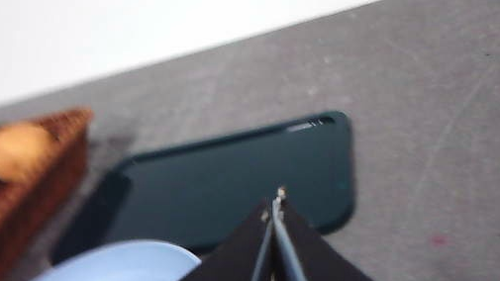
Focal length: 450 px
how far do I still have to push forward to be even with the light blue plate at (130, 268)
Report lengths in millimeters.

Close to 161mm.

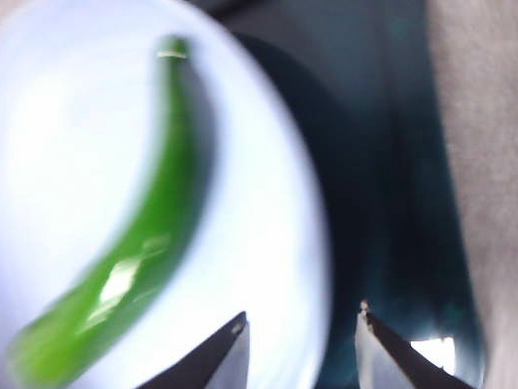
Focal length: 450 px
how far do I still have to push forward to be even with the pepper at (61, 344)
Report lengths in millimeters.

Close to 42mm.

